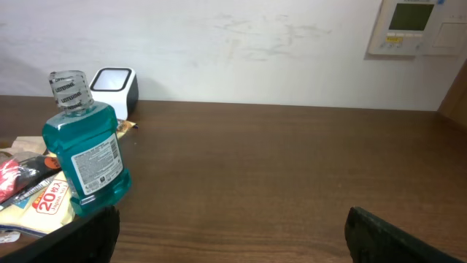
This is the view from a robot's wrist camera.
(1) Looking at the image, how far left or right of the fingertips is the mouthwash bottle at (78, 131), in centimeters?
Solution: Maybe 16.1cm to the left.
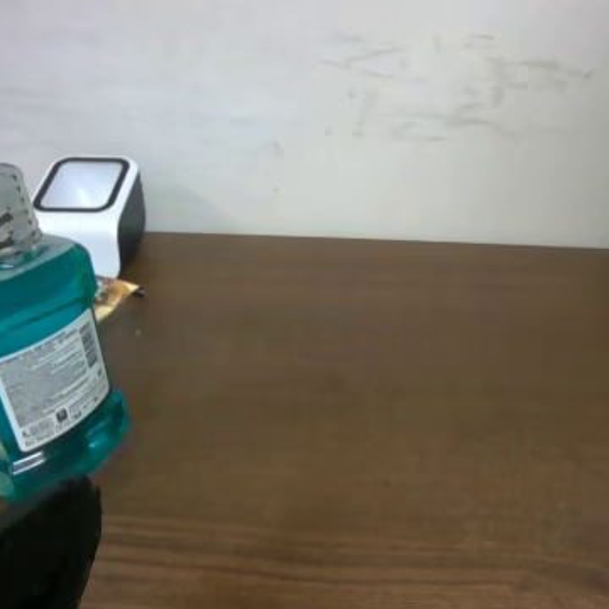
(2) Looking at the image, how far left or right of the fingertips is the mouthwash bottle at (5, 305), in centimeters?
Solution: Maybe 16.1cm to the left.
